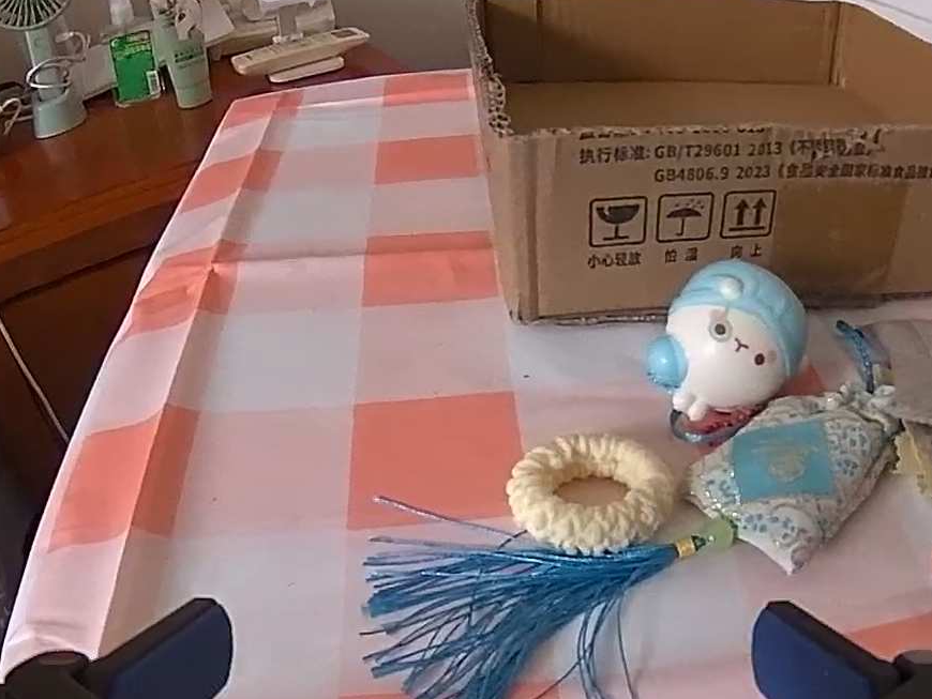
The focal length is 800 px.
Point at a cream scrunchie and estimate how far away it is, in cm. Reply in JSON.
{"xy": [570, 528], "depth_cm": 21.6}
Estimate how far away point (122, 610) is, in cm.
20.6
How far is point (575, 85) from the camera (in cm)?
46.2
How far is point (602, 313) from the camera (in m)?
0.295
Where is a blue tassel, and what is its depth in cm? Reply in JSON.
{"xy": [469, 614], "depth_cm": 20.8}
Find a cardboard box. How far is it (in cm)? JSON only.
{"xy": [660, 131], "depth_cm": 24.5}
